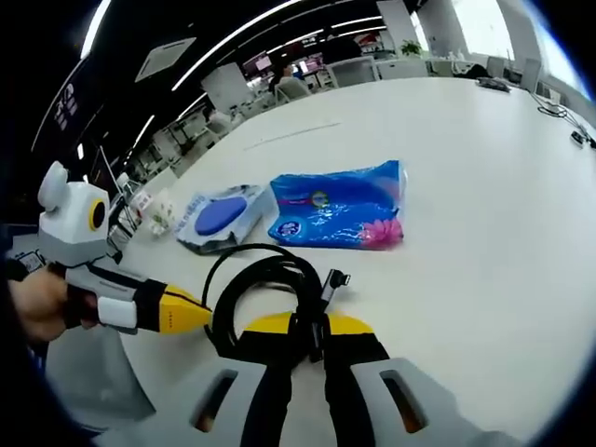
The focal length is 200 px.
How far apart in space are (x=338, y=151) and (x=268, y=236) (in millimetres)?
177

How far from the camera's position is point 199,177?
0.554 m

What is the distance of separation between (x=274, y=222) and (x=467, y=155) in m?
0.265

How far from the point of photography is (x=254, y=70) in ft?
8.619

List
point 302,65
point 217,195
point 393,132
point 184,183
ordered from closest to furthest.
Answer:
1. point 393,132
2. point 217,195
3. point 184,183
4. point 302,65

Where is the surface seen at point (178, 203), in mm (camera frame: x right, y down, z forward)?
(-369, -67, 473)

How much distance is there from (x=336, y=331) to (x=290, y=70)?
2.827m

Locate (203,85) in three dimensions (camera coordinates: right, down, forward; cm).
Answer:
(-292.4, -400.0, 387.7)

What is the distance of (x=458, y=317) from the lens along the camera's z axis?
0.089m

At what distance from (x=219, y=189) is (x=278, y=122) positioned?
378 mm

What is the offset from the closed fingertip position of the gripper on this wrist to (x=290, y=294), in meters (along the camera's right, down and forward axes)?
(-0.025, 0.000, 0.026)

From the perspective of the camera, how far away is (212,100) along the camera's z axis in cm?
427.4

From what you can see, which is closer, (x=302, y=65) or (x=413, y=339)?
(x=413, y=339)

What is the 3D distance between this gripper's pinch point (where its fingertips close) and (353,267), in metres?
0.040

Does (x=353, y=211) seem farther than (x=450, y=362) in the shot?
Yes

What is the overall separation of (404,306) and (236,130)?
3.610 feet

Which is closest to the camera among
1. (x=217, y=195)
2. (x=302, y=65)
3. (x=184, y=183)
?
(x=217, y=195)

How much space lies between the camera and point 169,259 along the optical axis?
0.276 m

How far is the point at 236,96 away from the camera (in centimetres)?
445.2

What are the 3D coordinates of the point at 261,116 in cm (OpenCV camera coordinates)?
(-25.1, -60.3, 93.4)

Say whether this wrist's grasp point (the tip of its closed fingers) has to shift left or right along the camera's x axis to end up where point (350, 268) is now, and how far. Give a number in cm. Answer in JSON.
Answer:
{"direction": "right", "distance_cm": 2.3}

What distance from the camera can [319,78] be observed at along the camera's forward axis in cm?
269.9

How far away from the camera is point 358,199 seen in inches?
7.06

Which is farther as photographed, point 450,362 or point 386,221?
point 386,221

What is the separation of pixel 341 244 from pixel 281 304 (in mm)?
71

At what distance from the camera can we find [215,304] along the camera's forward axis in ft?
0.571

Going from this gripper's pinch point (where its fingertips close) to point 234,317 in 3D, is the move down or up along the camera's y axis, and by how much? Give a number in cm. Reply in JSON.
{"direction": "down", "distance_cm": 2.6}
